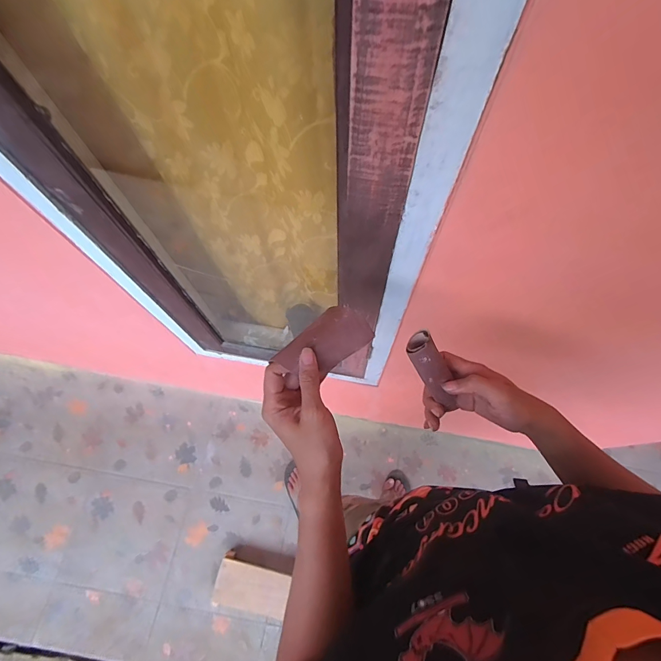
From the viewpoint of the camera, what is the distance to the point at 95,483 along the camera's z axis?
143.8cm

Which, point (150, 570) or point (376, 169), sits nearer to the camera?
point (376, 169)

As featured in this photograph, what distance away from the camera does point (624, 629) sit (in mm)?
166

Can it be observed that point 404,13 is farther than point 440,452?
No

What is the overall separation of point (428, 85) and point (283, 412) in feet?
0.998

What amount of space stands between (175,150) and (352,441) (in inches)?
47.07

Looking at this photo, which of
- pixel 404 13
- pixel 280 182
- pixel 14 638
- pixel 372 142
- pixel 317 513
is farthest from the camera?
pixel 14 638

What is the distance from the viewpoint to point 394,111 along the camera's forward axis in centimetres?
30.0

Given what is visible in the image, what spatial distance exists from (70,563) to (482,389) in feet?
5.466

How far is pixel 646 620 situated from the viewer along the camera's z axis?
16.4cm

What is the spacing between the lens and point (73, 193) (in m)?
0.505

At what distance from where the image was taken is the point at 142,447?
150.1cm

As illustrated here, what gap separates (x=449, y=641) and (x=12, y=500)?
182.2 cm

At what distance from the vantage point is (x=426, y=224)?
0.407 m

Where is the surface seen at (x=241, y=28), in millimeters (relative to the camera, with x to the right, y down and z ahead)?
(-82, -284, 377)

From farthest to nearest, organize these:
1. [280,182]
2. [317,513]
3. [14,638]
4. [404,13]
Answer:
[14,638] → [280,182] → [317,513] → [404,13]

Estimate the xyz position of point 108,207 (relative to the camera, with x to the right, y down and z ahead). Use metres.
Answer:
(-0.298, -0.164, 0.530)

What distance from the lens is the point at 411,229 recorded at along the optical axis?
0.419 m

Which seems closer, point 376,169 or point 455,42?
point 455,42

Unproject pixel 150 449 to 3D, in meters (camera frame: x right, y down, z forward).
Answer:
(-0.724, 0.496, 1.491)

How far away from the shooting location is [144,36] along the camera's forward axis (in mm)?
427

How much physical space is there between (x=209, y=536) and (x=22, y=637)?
26.45 inches

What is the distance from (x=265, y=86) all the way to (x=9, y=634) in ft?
6.125
